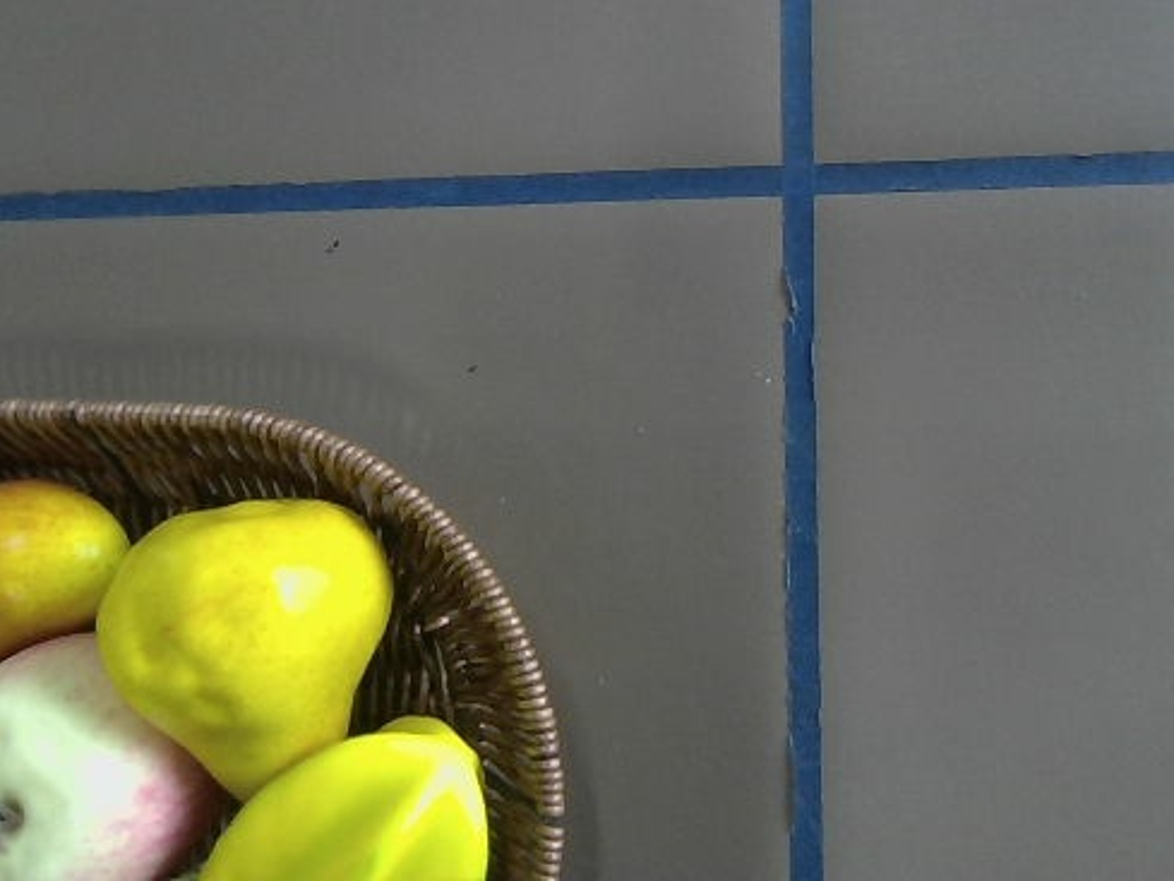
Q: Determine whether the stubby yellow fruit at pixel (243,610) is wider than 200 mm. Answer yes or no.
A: No
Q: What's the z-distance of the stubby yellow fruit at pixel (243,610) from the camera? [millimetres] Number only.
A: 291
